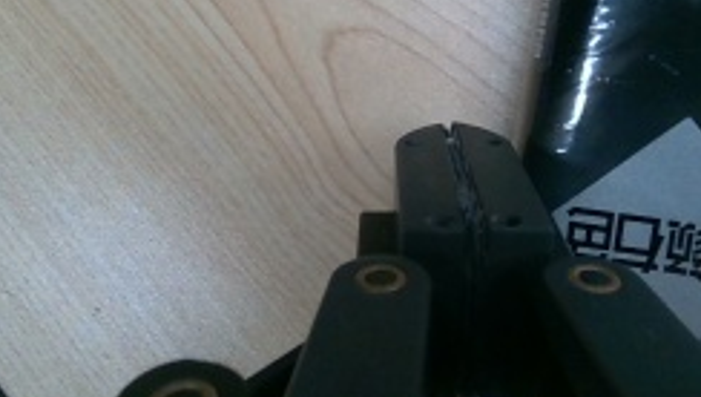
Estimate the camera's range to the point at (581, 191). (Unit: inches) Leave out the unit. 3.1
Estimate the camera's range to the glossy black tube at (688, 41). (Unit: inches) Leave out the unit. 2.9
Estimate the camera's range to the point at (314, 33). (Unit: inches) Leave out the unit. 5.0
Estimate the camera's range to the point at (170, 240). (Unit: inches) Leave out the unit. 5.2
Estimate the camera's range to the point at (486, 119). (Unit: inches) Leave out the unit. 4.7
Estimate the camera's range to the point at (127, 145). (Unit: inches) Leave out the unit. 5.3
